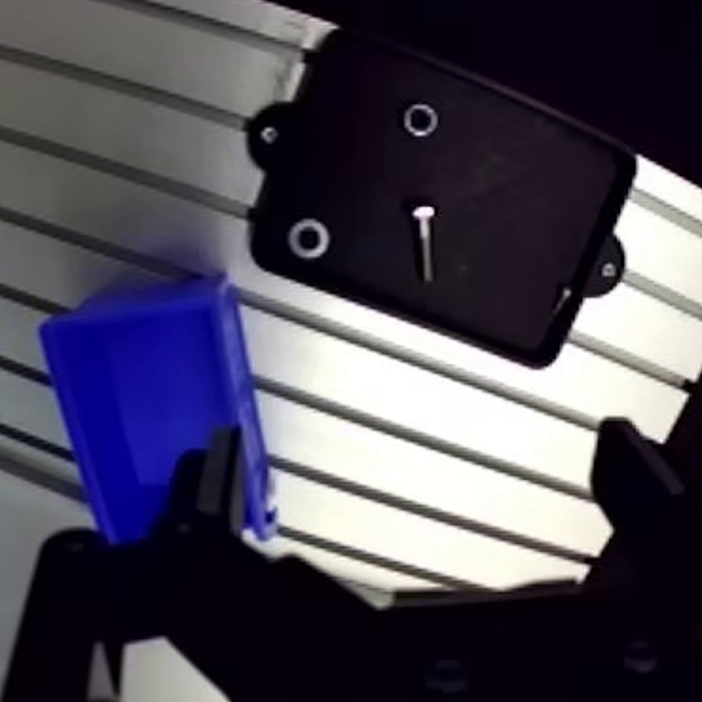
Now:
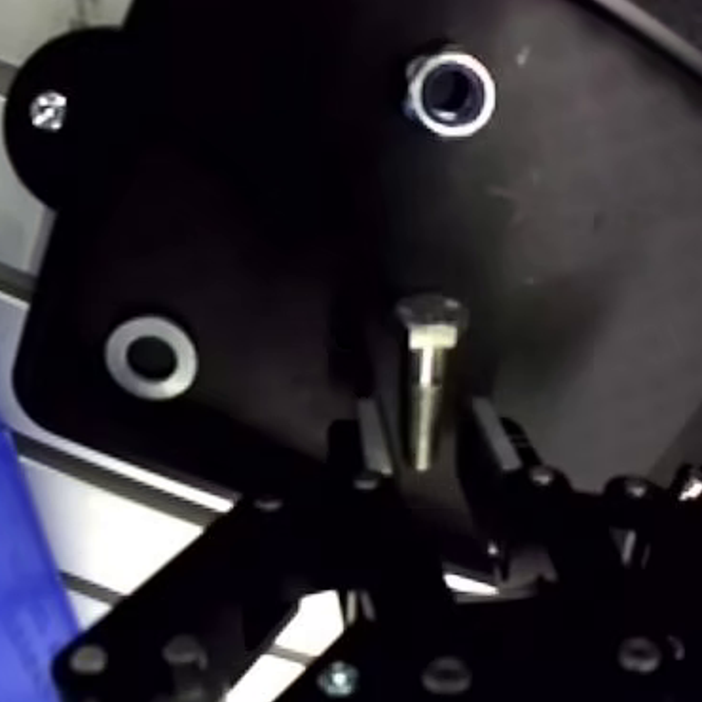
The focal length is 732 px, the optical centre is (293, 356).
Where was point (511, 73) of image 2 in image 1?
[443, 109]
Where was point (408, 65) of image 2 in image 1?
[404, 111]
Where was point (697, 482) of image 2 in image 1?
[566, 291]
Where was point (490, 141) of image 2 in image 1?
[437, 136]
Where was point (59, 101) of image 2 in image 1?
[273, 130]
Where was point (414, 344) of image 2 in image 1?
[417, 217]
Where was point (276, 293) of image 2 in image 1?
[360, 206]
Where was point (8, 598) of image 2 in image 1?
[240, 356]
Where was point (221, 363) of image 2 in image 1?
[338, 240]
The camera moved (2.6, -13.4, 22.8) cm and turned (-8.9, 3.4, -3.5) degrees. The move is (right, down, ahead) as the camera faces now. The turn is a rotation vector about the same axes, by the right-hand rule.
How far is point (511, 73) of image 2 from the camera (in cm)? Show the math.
Match in image 1: (443, 109)
Lens distortion: too large to triangulate
Estimated depth ≈ 14.7 cm
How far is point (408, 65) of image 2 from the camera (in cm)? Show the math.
Match in image 1: (404, 111)
Lens distortion: too large to triangulate
Estimated depth ≈ 14.3 cm
